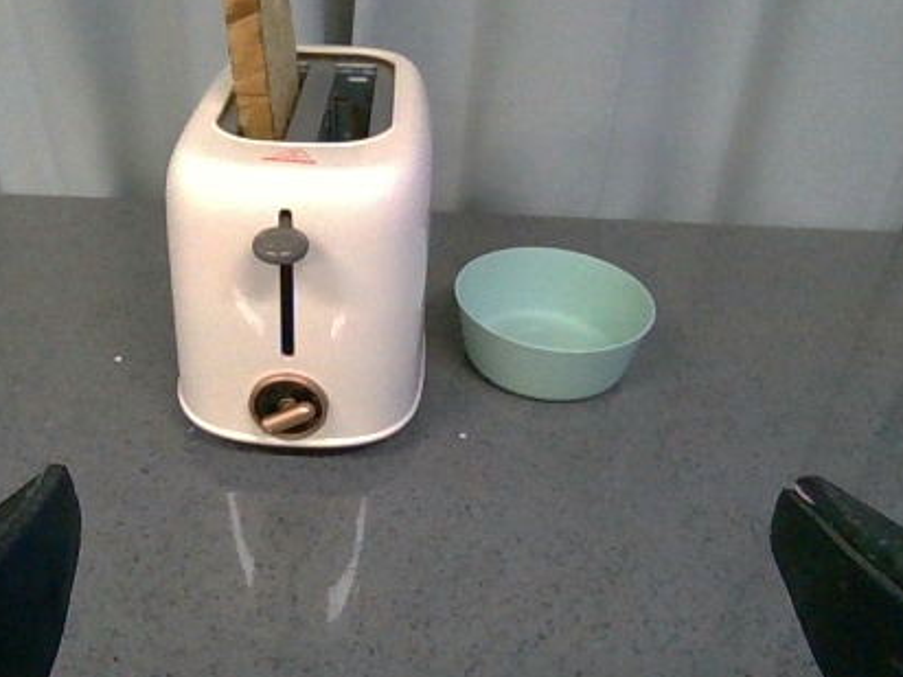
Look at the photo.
Which side would I find the toaster on relative to my fingers, left or right?
Left.
Robot self-check: advance 18 inches in gripper direction; still short of the toaster? Write 1 for yes and 0 for no.
0
